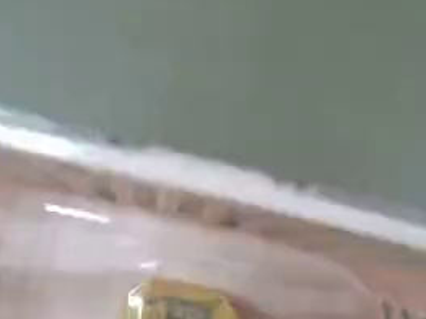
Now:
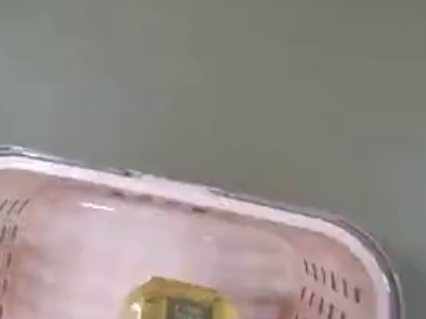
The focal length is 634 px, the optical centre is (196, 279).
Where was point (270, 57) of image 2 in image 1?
[337, 0]
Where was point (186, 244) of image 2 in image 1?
[204, 273]
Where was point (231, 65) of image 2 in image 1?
[280, 10]
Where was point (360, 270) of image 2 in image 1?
out of view
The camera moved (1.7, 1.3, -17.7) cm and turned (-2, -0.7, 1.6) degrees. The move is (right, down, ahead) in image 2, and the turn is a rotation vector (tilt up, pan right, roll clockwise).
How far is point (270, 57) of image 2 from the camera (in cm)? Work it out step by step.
Match in image 1: (337, 0)
Lens distortion: small
Corrected for the turn = (337, 0) rotated by (2, 0.7, -1.6) degrees = (339, -32)
Shift in y = -32 - 57 = -89 px
Pixels from centre = -32 - 279 = -311 px
Depth = (focal length * move down - pixels from centre * move ahead) / shift = (634 * 1.3 - (-311) * (-17.7)) / (-89) = (824.2 - 5504.7) / (-89) = -4680.5 / (-89) = 52.6 cm
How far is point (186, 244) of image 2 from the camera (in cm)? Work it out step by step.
Match in image 1: (204, 273)
Lens distortion: small
Corrected for the turn = (204, 273) rotated by (2, 0.7, -1.6) degrees = (211, 251)
Shift in x = 211 - 186 = 25 px
Pixels from centre = 211 - 196 = 15 px
Depth = (focal length * move right - pixels from centre * move ahead) / shift = (634 * 1.7 - 15 * (-17.7)) / 25 = (1077.8 - (-265.5)) / 25 = 1343.3 / 25 = 53.7 cm
